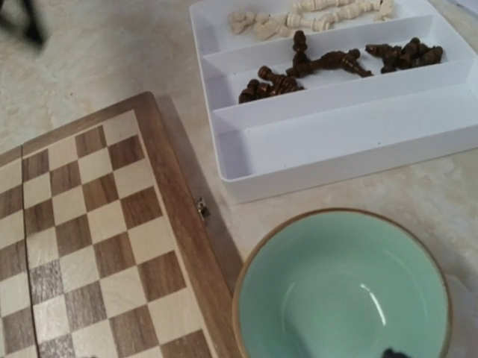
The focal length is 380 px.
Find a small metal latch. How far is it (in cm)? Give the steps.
Pixel: (203, 210)
Edges: (197, 198), (206, 217)
Size in the image = sqrt((206 - 197)^2 + (217 - 198)^2) = 21 px
True size: about 1.7 cm
Depth = focal length * true size / size in the image = 380 * 1.7 / 21 = 30.8 cm
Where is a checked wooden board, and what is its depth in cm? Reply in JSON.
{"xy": [110, 274], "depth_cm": 26.5}
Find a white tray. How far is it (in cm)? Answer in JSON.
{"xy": [349, 127], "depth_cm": 34.0}
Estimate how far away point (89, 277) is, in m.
0.265
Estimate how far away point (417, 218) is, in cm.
28.0
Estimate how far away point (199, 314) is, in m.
0.241
